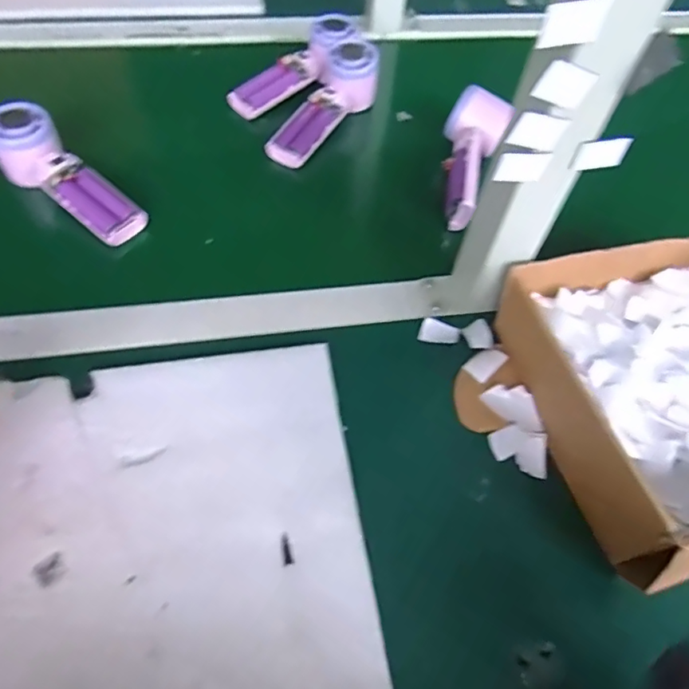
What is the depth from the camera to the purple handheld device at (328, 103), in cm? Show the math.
Edges: (373, 44), (286, 167)
Actual span across the line of sight ≈ 16.3 cm
Span in pixels = sqrt((373 - 286)^2 + (167 - 44)^2) = 151 px
Focal length ≈ 550 px
Distance from the camera = focal length * actual span / span in pixels = 550 * 16.3 / 151 = 59.4 cm
